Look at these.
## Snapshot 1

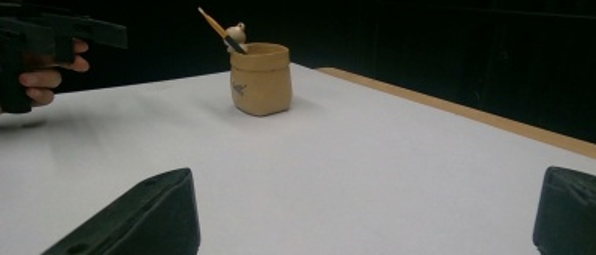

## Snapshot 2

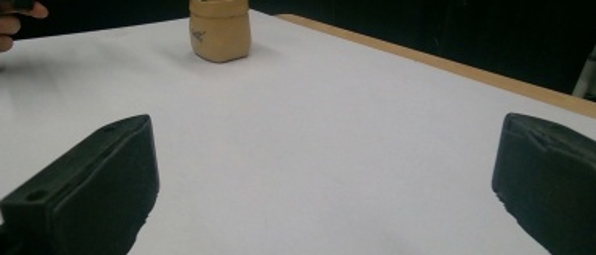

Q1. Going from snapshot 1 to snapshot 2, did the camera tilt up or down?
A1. down

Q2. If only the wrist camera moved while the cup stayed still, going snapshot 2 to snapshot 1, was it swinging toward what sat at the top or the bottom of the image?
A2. the top

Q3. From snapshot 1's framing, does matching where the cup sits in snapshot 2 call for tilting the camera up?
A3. no

